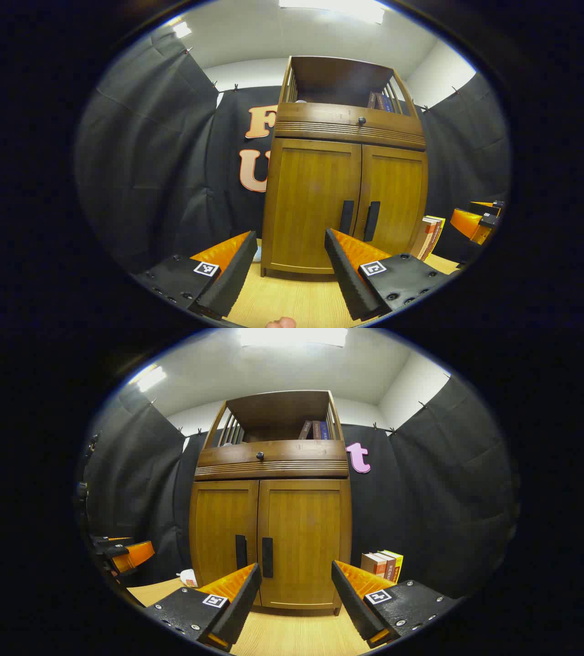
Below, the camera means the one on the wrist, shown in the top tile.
The cabinet @ (x=345, y=182) and the spot at pixel (x=378, y=176): distance? Roughly is fine.
Approximately 108 millimetres

How far from the camera would you say the cabinet @ (x=345, y=182) is? Roughly is fine.
Approximately 421 millimetres

From the camera's point of view, how much farther is the spot at pixel (x=257, y=196) than the spot at pixel (x=167, y=159)? Roughly is fine.
Approximately 300 millimetres

Which is nearer to us in this shot, the spot at pixel (x=330, y=139) or the spot at pixel (x=378, y=176)?
The spot at pixel (x=378, y=176)

Say the depth of the spot at pixel (x=216, y=169). Roughly is fine.
Approximately 1023 millimetres

